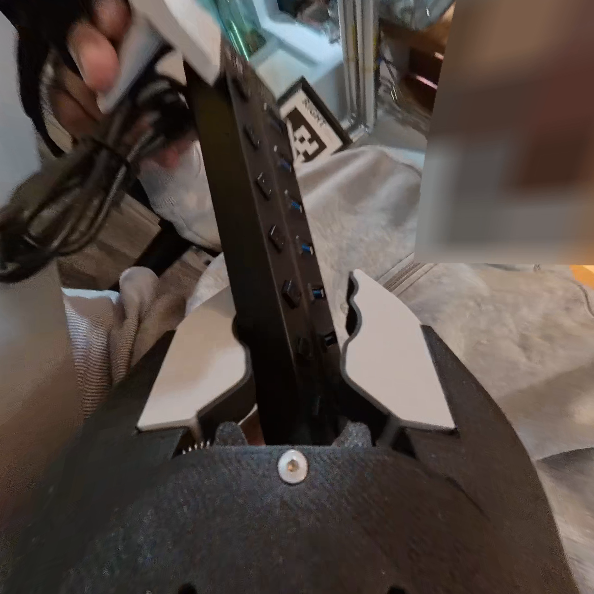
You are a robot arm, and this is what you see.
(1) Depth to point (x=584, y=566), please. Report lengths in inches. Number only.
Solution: 6.2
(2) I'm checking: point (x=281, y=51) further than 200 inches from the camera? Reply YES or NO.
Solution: NO
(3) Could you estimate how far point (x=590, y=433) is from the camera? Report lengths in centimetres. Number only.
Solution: 17.5
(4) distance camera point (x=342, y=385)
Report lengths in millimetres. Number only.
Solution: 73
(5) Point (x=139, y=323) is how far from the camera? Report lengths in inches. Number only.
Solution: 10.0
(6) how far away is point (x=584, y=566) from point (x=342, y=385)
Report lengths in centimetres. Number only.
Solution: 23.9
